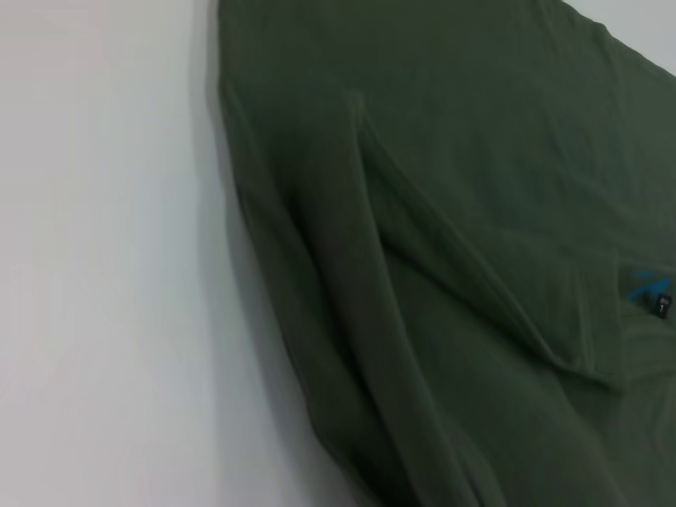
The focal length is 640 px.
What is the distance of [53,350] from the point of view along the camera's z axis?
0.572 feet

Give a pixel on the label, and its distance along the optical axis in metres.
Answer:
[650, 290], 0.377 metres

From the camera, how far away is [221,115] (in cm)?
25.0

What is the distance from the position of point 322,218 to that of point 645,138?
339mm

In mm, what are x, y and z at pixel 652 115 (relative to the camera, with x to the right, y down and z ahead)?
(252, -111, 510)

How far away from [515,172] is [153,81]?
20.4cm

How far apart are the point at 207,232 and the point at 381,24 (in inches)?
7.32

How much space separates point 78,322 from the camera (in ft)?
0.595

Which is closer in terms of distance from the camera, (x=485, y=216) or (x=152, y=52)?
(x=152, y=52)

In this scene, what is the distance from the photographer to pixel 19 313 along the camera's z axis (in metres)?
0.174

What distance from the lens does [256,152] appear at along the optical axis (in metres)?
0.248

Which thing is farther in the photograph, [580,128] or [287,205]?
[580,128]

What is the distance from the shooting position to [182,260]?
8.20 inches

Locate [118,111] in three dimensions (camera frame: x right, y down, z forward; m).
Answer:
(-0.073, -0.050, 0.223)

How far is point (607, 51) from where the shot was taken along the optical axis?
515 mm

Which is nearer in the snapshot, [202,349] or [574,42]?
[202,349]

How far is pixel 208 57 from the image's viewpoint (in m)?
0.261

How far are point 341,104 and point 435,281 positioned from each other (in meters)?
0.089
